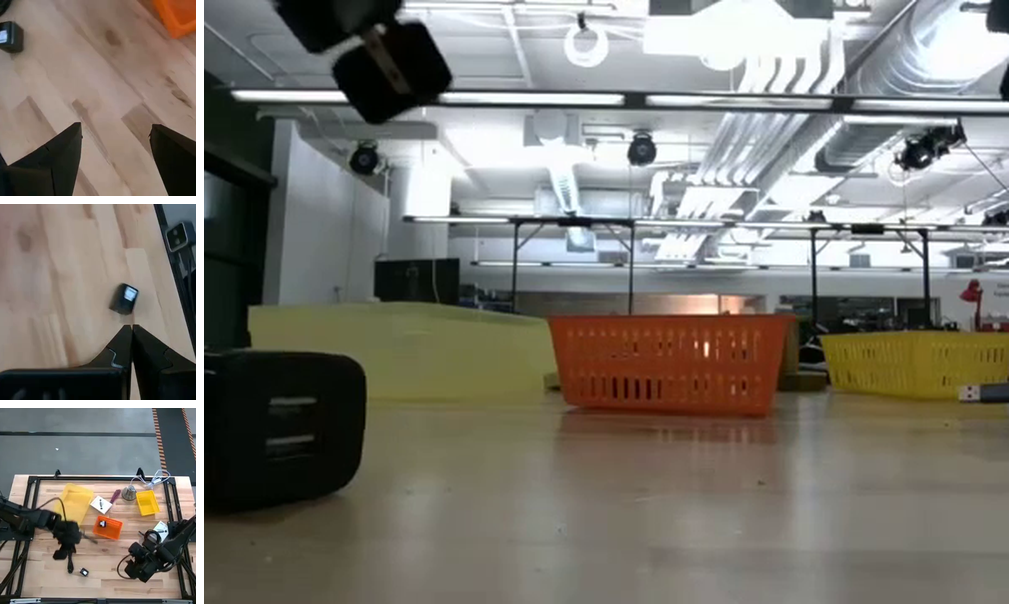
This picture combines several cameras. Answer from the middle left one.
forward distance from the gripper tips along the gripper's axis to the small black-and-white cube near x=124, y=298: 0.158 m.
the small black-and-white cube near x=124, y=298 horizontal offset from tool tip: Left 0.002 m.
